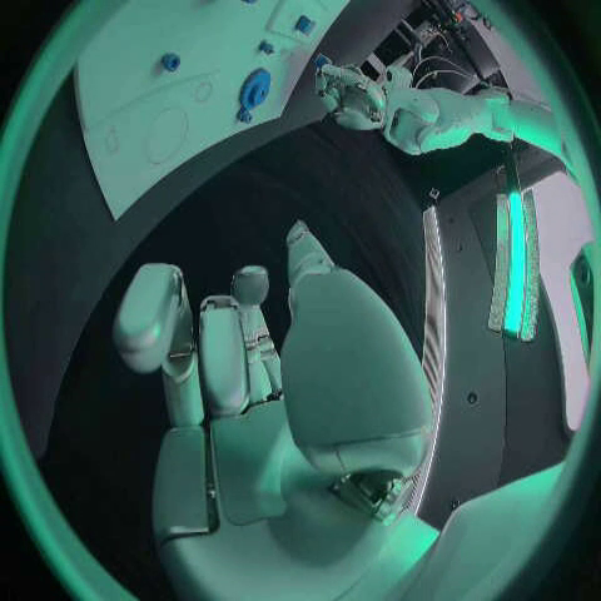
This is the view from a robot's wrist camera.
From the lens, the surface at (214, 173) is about 308 millimetres away.
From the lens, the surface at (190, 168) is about 238 millimetres away.
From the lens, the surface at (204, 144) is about 207 millimetres away.
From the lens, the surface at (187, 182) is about 251 millimetres away.
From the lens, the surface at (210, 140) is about 213 millimetres away.
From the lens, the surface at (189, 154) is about 194 millimetres away.
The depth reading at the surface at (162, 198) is 213 millimetres.
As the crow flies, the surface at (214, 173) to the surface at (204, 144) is 107 millimetres.
